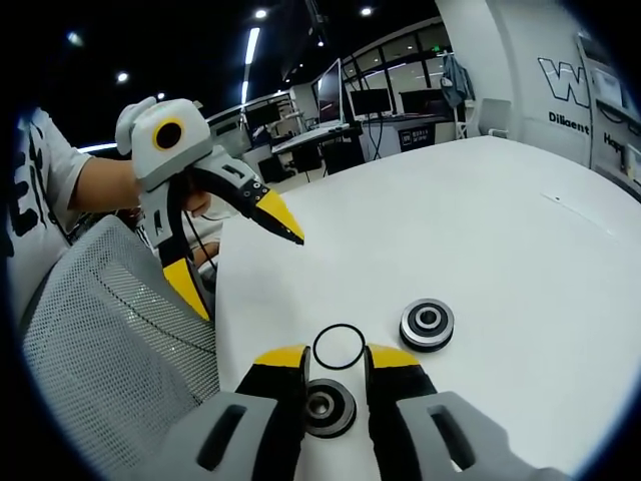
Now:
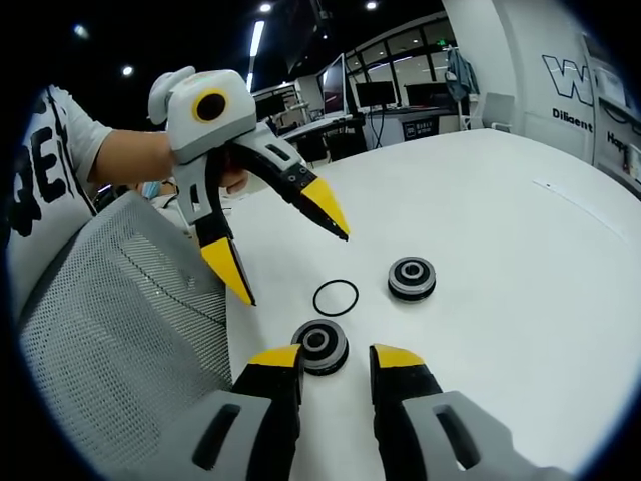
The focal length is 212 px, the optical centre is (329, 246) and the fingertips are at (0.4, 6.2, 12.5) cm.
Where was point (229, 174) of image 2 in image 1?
[194, 198]
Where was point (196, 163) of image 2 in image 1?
[160, 189]
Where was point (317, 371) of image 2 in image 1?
[324, 435]
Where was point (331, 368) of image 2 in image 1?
[339, 432]
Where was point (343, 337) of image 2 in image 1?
[349, 397]
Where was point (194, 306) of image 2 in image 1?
[181, 336]
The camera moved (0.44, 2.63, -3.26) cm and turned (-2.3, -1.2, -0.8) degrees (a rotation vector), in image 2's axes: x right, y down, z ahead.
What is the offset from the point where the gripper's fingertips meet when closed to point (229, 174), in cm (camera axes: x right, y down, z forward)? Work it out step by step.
Match in image 1: (194, 198)
Lens distortion: too large to triangulate
Estimated depth ≈ 18.1 cm
Right of the camera ≈ -9.7 cm
Down from the camera ≈ -6.9 cm
Offset = (right, down, depth) − fingertips = (-9.7, -6.9, 18.1) − (0.4, 6.2, 12.5) = (-10.1, -13.1, 5.6) cm
Between the fingers? no
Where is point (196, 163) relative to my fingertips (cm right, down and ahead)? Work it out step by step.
Match in image 1: (160, 189)
Lens distortion: too large to triangulate
Estimated depth ≈ 13.7 cm
Right of the camera ≈ -10.7 cm
Down from the camera ≈ -6.6 cm
Offset = (right, down, depth) − fingertips = (-10.7, -6.6, 13.7) − (0.4, 6.2, 12.5) = (-11.1, -12.8, 1.2) cm
Between the fingers? no
